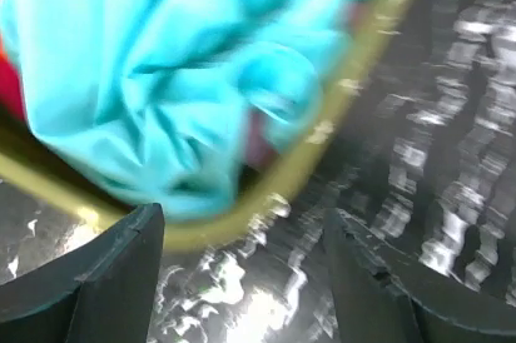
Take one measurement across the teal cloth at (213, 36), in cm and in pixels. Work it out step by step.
True span ≈ 19.3 cm
Edge pixels: (1, 36), (343, 36)
Span in pixels = 343 − 1 = 342 px
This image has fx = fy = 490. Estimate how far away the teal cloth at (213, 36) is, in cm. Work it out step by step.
Depth = focal length × true span / span in pixels = 490 × 19.3 / 342 = 27.7 cm
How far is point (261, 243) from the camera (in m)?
0.408
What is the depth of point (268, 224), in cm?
41.0
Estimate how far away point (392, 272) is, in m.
0.094
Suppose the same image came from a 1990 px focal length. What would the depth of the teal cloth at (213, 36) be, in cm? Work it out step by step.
Depth = focal length × true span / span in pixels = 1990 × 19.3 / 342 = 112.3 cm
